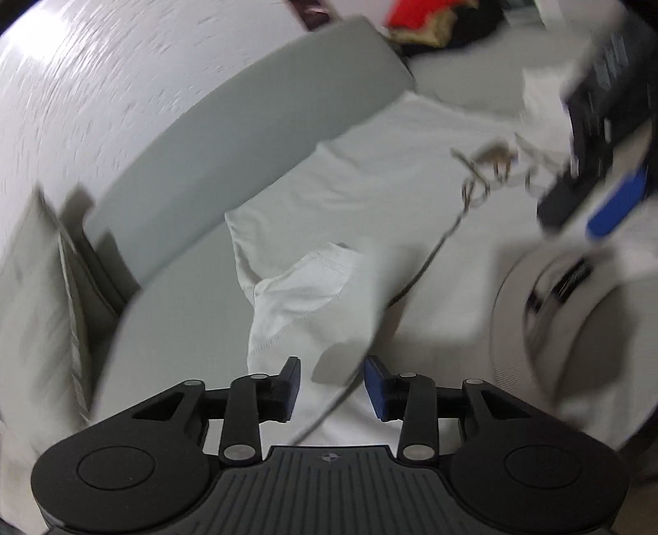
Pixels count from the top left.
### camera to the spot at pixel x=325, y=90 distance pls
49.3cm

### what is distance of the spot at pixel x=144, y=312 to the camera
52.3cm

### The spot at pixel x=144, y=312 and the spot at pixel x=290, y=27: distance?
68.6cm

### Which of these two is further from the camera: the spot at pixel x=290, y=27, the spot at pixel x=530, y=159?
the spot at pixel x=290, y=27

